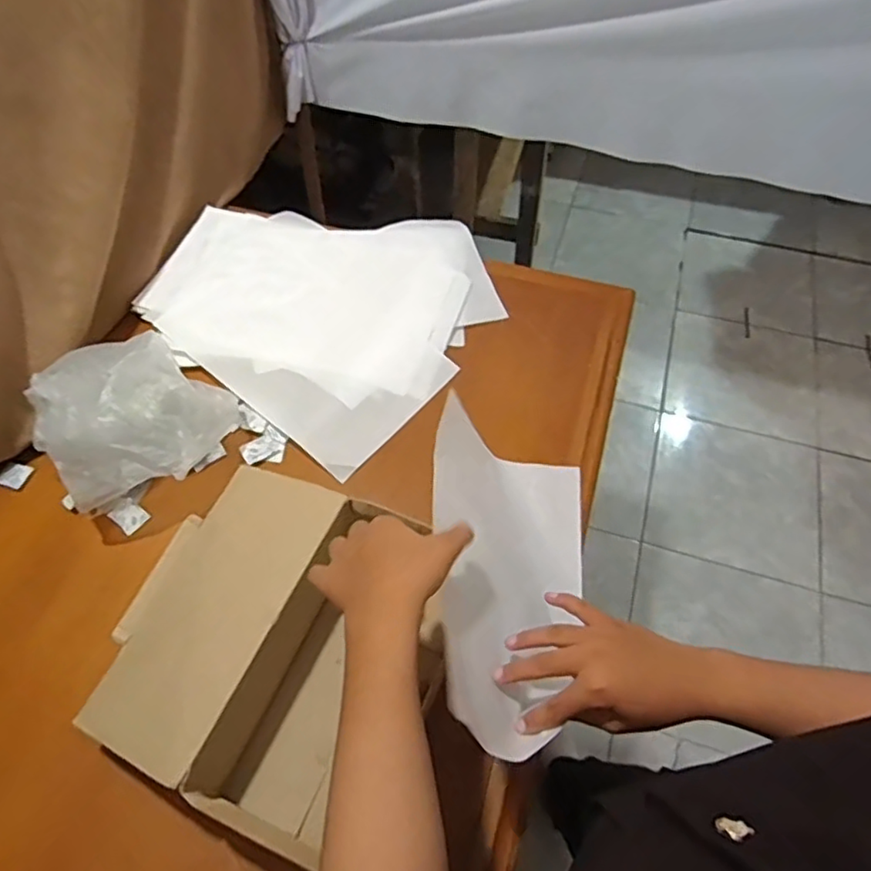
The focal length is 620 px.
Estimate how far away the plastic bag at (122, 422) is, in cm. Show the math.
Opposite edges: (75, 506), (236, 397)
Actual size ≈ 21.4 cm
Size in pixels = √((236 − 75)² + (506 − 397)²) = 194 px
Distance = focal length × actual size ÷ size in pixels = 620 × 21.4 ÷ 194 = 68.4 cm
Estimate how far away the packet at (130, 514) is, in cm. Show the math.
Opposite edges: (116, 503), (141, 528)
Actual size ≈ 3.9 cm
Size in pixels = √((141 − 116)² + (528 − 503)²) = 35 px
Distance = focal length × actual size ÷ size in pixels = 620 × 3.9 ÷ 35 = 69.1 cm
